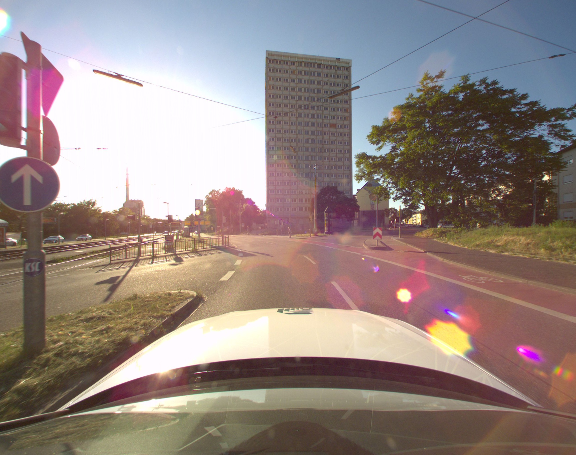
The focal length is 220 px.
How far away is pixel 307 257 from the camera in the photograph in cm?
1082

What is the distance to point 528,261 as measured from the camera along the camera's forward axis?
23.9ft

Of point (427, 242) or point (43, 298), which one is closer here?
point (43, 298)

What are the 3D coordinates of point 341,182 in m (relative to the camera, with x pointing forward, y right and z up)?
(70.65, 16.10, 14.25)

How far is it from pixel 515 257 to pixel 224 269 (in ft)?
36.2

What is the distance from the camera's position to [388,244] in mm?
15715

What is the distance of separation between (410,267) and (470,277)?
174cm

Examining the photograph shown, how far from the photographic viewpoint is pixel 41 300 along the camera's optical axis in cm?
519

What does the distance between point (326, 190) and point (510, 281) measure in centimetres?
5180

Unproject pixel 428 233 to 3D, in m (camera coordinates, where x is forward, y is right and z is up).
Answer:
(24.24, 15.32, -0.85)

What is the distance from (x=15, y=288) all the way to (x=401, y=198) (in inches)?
1508

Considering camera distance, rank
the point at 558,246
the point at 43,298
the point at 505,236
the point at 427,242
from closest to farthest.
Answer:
the point at 43,298
the point at 558,246
the point at 505,236
the point at 427,242

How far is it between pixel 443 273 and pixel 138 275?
10443 mm

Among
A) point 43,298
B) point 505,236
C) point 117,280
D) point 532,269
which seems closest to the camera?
point 43,298

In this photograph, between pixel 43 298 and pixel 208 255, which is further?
pixel 208 255

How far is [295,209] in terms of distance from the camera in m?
68.4

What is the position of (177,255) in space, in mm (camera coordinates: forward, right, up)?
(13790, -7345, -1830)

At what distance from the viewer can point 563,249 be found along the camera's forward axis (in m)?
7.81

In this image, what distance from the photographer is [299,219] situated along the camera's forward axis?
2700 inches

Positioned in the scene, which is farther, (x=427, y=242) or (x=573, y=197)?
(x=573, y=197)

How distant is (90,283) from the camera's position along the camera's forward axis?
6846mm

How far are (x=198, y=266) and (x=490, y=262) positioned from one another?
11.1 meters

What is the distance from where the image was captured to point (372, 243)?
15.2 meters
